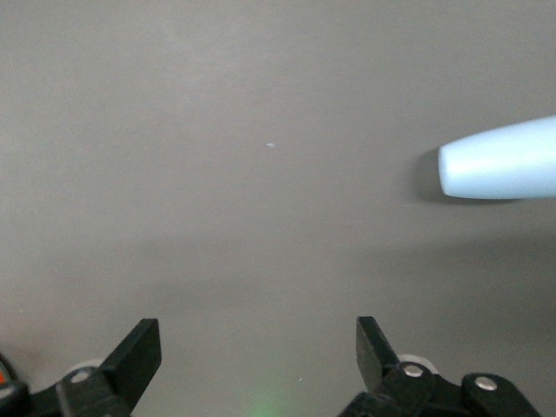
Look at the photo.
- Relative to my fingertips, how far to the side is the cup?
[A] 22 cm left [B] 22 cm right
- B
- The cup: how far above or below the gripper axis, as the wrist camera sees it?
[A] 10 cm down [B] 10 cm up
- B
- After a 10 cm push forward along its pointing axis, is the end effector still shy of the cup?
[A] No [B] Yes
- B
